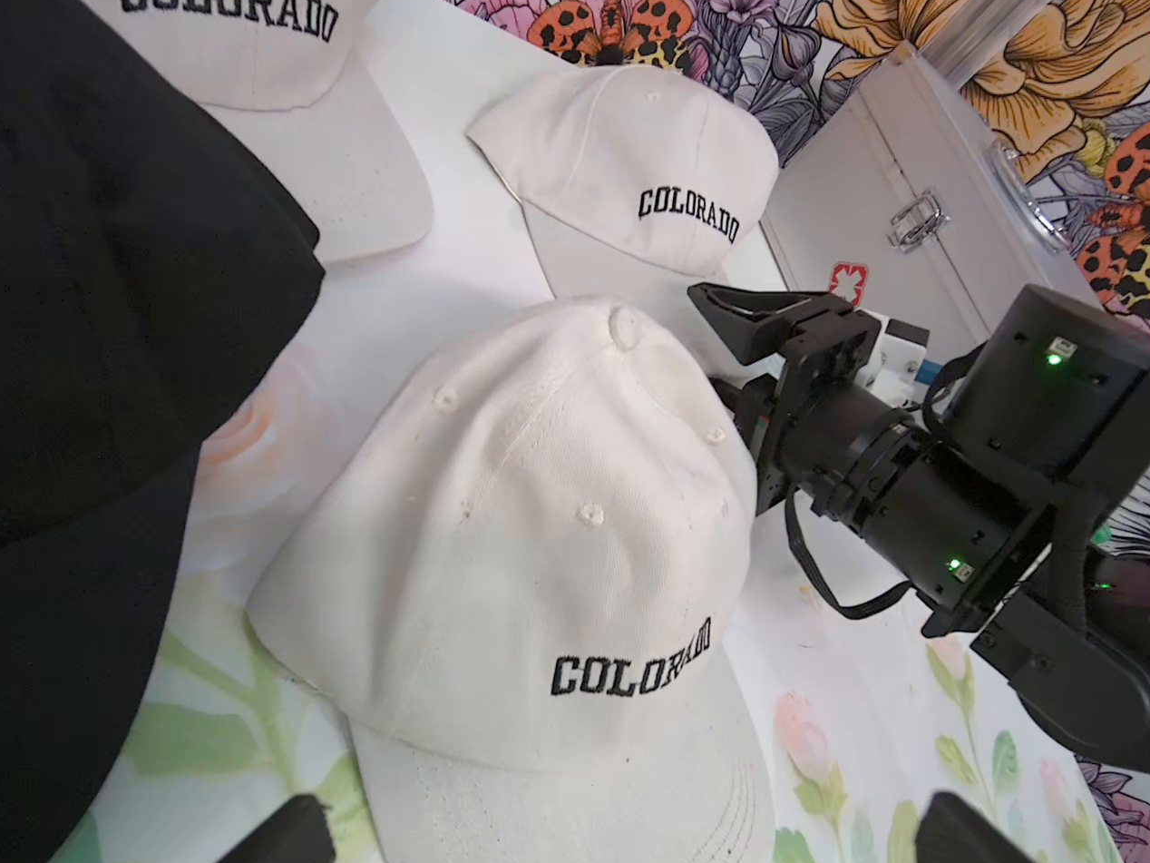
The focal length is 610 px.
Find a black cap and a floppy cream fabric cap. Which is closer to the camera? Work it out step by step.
Black cap: pixel (53, 278), depth ≈ 12.1 cm
Floppy cream fabric cap: pixel (501, 587), depth ≈ 19.7 cm
Compare the depths: 12.1 < 19.7
Closer to the camera: black cap
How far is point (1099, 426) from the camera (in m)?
0.215
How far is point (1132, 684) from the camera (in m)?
0.209
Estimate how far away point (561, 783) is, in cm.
24.1
